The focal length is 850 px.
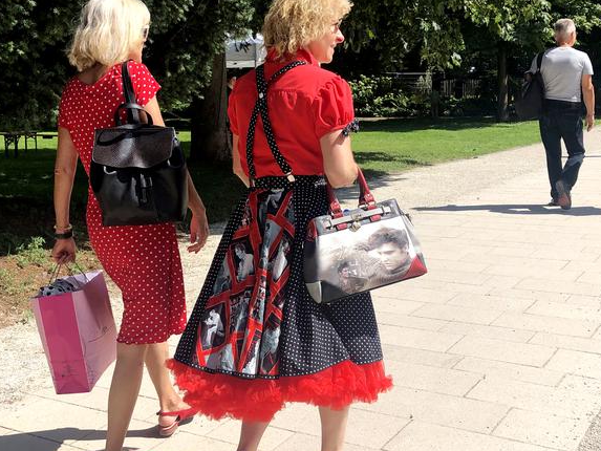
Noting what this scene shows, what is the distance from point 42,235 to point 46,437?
14.3ft

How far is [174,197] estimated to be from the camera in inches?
132

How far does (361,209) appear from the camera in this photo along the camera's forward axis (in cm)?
313

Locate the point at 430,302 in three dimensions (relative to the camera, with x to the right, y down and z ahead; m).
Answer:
(0.95, 0.56, 6.26)

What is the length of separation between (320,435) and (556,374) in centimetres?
153

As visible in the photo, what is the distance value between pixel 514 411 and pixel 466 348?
96 cm

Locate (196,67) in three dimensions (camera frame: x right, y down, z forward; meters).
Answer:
(-1.04, -1.59, 8.60)

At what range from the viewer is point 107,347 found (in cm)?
370

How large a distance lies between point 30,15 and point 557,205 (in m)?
6.29

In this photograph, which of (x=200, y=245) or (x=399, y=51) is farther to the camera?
(x=399, y=51)

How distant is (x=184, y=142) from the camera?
22.4m

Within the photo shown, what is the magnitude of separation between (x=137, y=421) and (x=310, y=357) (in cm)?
156

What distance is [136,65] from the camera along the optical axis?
11.3 ft

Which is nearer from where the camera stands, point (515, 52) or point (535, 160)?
point (535, 160)

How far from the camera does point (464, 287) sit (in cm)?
662

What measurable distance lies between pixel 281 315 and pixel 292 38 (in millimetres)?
1008

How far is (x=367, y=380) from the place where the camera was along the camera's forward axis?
10.4 ft

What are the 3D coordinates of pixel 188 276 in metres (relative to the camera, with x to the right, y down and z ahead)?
(-0.97, 0.44, 7.33)

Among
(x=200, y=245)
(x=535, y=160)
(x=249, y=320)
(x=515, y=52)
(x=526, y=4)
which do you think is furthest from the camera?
(x=515, y=52)

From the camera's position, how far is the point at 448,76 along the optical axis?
3475 cm

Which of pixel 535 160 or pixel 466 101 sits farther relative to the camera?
pixel 466 101

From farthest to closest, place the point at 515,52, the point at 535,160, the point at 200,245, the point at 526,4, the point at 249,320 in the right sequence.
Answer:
the point at 515,52 → the point at 535,160 → the point at 526,4 → the point at 200,245 → the point at 249,320

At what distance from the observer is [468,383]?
465cm
